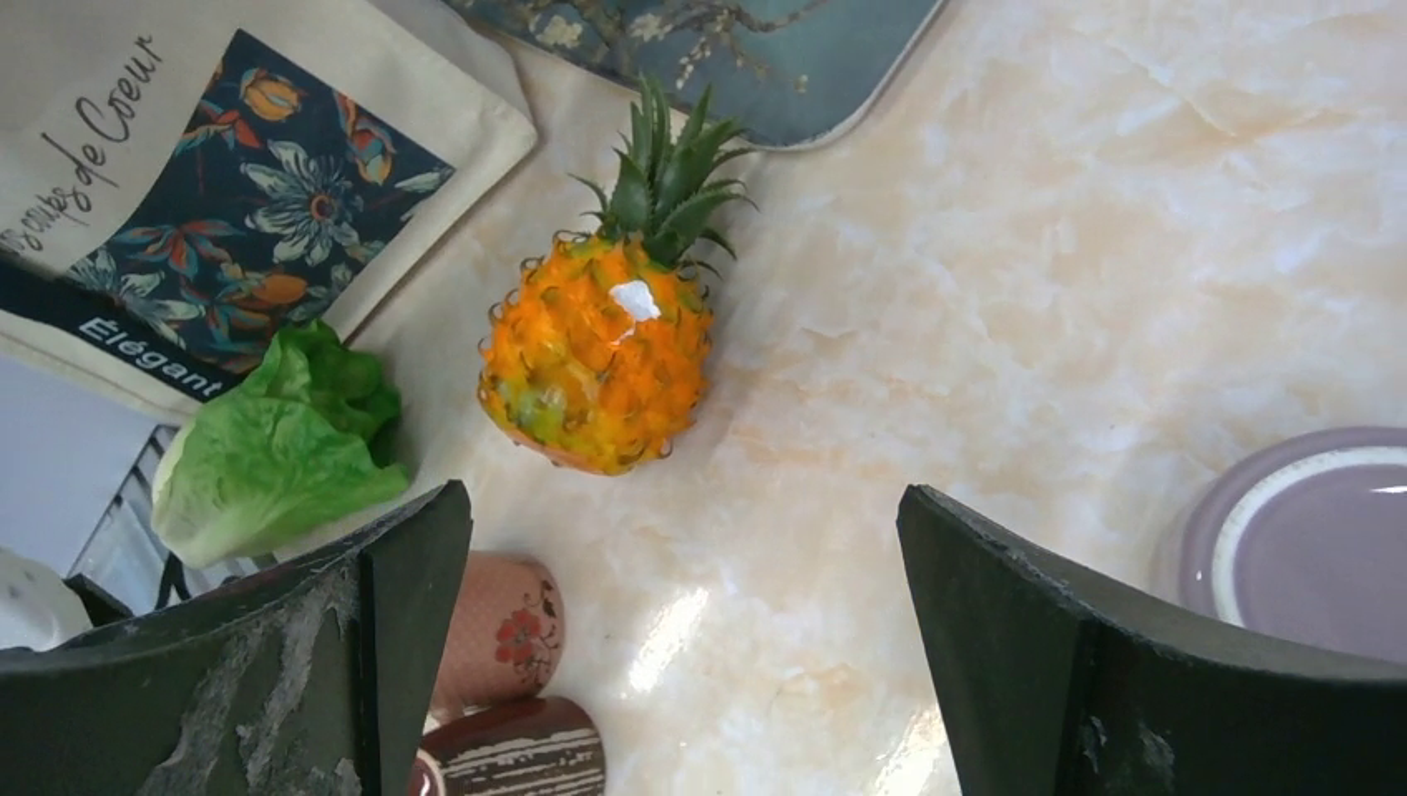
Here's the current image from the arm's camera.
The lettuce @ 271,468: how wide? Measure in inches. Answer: About 3.9 in
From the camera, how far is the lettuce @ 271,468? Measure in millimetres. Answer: About 404 mm
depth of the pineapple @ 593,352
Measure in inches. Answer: About 11.5 in
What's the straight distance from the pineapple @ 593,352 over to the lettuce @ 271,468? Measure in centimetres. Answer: About 23.7 cm
